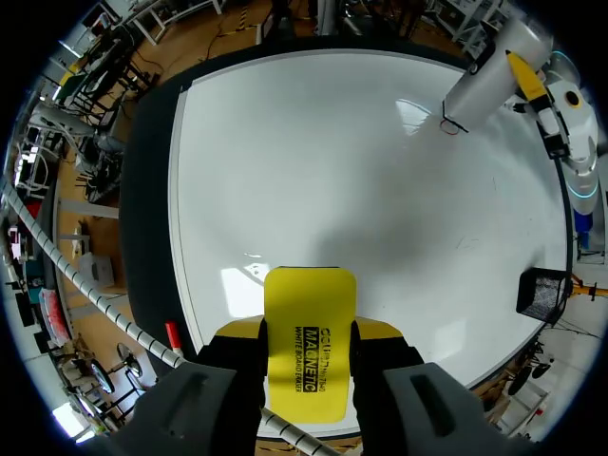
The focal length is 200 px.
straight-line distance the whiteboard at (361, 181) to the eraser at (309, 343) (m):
0.165
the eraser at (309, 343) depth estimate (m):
0.090
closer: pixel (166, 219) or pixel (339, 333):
pixel (339, 333)
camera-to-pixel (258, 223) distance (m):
0.202
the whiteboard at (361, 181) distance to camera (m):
0.201
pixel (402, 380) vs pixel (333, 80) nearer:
pixel (402, 380)
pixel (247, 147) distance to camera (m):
0.207
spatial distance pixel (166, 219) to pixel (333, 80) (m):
0.284
